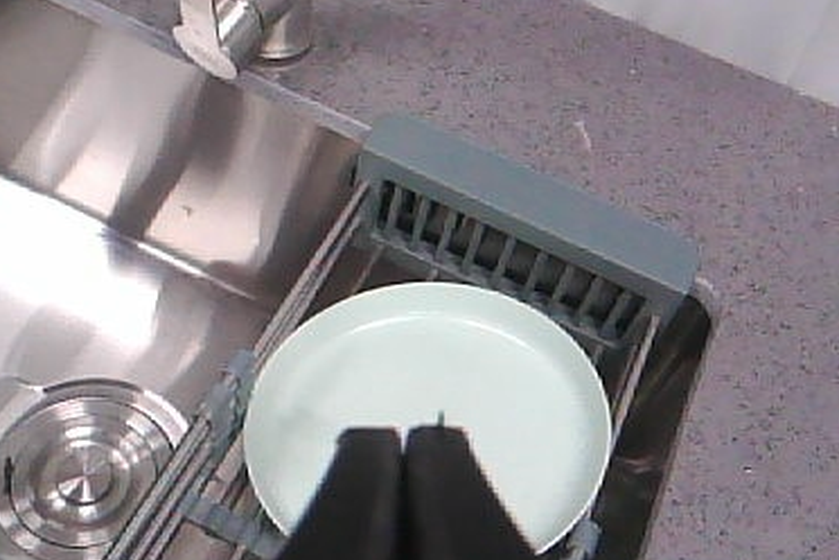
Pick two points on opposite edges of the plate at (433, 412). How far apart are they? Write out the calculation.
Physical size ≈ 18.0 cm
Edge pixels: (250, 399), (610, 425)
Size in the image = sqrt((610 - 250)^2 + (425 - 399)^2) = 361 px
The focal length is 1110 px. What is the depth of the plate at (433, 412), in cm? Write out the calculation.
Depth = focal length * physical size / size in the image = 1110 * 18.0 / 361 = 55.3 cm
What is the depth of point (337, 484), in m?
0.101
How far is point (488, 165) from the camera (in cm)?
61.2
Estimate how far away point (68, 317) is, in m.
0.748
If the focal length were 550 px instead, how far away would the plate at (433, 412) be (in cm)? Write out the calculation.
Depth = focal length * physical size / size in the image = 550 * 18.0 / 361 = 27.4 cm
